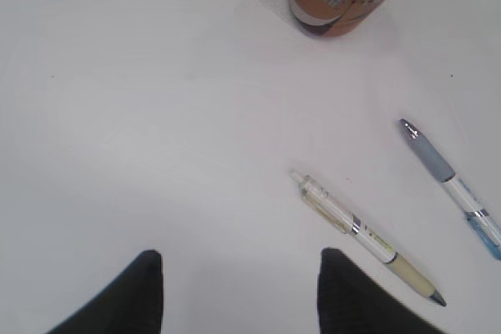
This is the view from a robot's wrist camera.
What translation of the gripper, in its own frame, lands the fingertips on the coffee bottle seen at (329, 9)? Move the gripper 0.056 meters right, 0.074 meters up and 0.175 meters forward.
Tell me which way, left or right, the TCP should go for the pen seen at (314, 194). My answer: right.
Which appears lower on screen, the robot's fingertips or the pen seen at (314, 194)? The robot's fingertips are lower in the image.
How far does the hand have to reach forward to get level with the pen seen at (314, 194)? That'd be 0.159 meters.
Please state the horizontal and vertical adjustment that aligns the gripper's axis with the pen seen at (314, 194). The in-plane displacement from the gripper axis to the pen seen at (314, 194) amounts to 0.052 meters right and 0.045 meters down.
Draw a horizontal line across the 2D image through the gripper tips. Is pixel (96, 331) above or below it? Pixel (96, 331) appears below the gripper tips in the 2D image.
